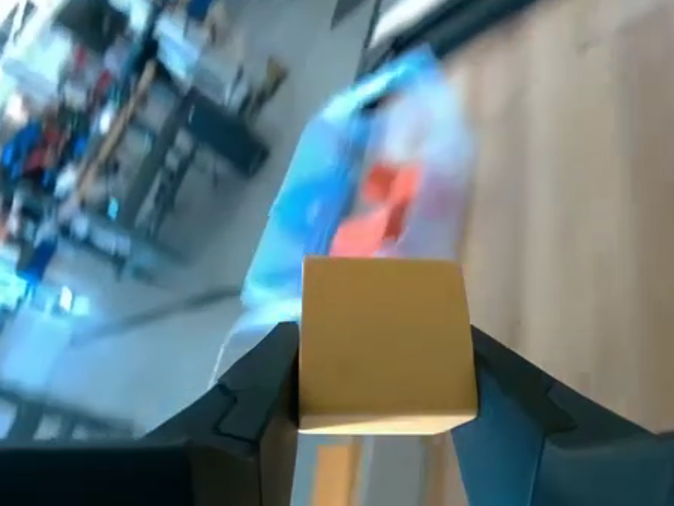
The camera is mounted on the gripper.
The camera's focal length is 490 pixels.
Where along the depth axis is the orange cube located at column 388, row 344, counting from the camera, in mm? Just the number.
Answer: 87
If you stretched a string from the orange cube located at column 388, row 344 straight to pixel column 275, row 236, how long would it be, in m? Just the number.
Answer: 0.326
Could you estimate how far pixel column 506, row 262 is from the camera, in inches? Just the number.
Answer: 12.5
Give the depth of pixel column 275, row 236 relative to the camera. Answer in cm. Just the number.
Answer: 40.6
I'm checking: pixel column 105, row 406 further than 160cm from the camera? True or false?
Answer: true
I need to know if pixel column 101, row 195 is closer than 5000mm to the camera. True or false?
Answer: true
